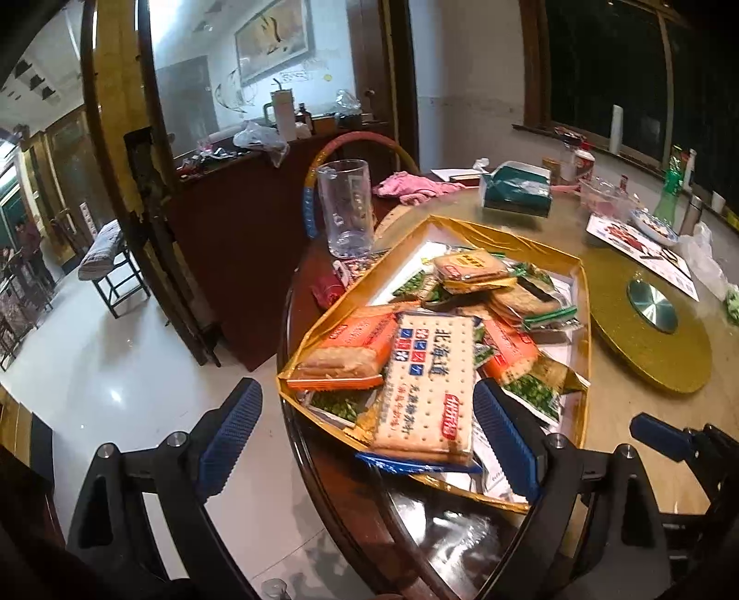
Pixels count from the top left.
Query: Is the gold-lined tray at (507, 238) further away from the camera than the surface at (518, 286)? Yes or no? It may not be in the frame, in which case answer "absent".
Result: Yes.
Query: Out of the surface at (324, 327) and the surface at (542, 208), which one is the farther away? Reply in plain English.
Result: It would be the surface at (542, 208).
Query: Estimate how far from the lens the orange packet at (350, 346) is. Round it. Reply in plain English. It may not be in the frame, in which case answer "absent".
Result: About 8 inches from the camera.
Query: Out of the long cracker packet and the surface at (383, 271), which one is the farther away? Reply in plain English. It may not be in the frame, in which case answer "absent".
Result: The surface at (383, 271) lies farther out.
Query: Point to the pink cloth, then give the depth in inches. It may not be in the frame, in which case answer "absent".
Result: (416, 186), 24 inches
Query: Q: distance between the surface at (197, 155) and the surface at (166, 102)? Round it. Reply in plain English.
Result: It comes to 12 inches.
